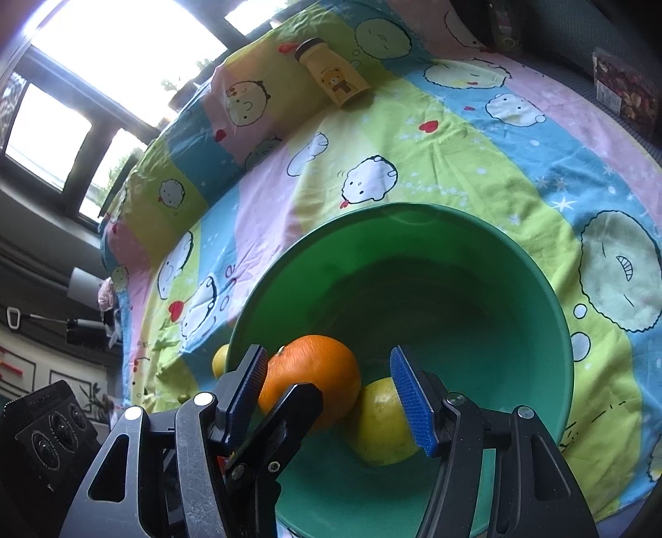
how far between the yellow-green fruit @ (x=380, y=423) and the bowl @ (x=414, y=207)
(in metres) approx 0.12 m
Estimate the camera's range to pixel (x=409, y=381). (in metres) Close to 0.09 m.
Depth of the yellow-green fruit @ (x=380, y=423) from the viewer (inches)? About 5 in.
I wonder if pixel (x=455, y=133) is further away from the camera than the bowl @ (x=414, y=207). yes
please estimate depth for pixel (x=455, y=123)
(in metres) It's about 0.23 m away.
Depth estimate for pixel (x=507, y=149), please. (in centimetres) The camera is 19 cm from pixel (x=507, y=149).
